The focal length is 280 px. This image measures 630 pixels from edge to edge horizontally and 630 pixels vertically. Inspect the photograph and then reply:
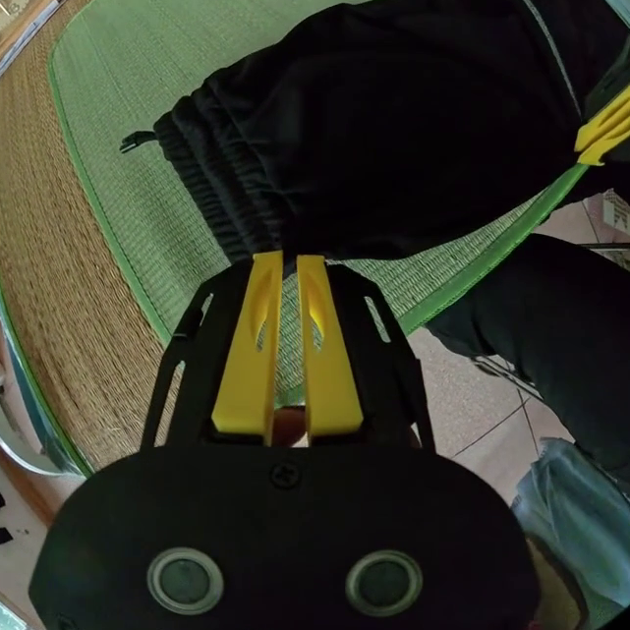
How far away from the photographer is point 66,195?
25.7 centimetres

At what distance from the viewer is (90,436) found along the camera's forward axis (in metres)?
0.312

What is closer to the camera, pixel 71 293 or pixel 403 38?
pixel 403 38

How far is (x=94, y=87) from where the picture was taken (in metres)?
0.222

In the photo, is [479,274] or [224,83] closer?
[224,83]

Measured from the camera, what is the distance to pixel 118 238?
262mm

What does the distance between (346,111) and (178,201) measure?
0.642 ft

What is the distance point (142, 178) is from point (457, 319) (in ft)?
1.509

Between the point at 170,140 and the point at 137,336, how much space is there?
224mm

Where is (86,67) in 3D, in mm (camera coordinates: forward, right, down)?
(212, -356, -375)

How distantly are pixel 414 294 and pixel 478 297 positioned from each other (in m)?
0.133

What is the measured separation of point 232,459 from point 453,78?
0.337 metres

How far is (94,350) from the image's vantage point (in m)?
0.289

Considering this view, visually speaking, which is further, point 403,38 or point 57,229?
point 57,229

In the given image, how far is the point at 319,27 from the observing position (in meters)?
0.181

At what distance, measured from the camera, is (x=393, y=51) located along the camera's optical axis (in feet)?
0.618

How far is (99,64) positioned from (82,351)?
1.437 feet

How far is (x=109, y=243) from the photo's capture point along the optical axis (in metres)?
0.263

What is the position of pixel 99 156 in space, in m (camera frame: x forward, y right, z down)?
(0.243, -0.277, -0.195)

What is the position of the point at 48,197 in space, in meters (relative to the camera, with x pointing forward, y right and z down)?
(0.255, -0.392, -0.157)

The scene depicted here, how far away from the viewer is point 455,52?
7.17 inches
